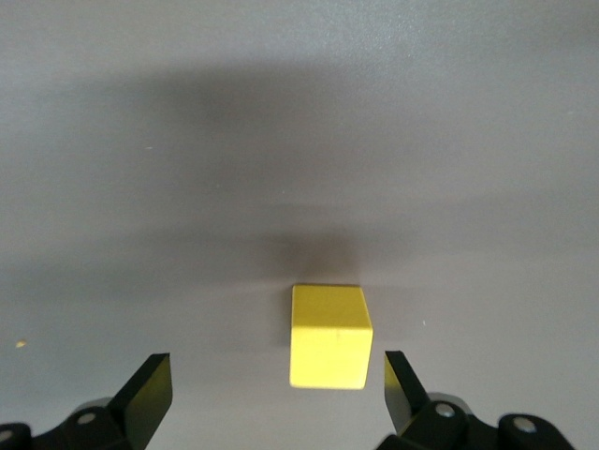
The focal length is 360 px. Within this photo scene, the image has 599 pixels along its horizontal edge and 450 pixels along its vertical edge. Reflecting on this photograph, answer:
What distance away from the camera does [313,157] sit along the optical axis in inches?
8.65

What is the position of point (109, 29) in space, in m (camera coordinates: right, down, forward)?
(-0.103, -0.106, 0.192)

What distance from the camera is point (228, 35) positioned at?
0.193 metres

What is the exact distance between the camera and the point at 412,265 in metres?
0.250

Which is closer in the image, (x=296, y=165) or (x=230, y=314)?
(x=296, y=165)

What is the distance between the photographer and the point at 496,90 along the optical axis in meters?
0.204

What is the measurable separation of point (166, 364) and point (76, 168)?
0.147 m

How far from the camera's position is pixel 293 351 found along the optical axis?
222mm

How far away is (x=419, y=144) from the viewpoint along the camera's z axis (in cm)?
21.6

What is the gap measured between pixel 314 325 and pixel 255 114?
12.9 centimetres

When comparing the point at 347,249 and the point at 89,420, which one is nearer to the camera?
the point at 89,420

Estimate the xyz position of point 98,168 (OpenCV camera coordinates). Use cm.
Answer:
(-12.6, -3.6, 22.3)

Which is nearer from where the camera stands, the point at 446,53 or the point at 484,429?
the point at 484,429

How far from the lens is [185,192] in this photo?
22.9 cm

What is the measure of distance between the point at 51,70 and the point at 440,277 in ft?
0.892

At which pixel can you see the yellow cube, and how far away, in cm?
(328, 336), 21.7 cm

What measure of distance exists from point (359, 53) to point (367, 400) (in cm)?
26.2

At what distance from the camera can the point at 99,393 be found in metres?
0.299
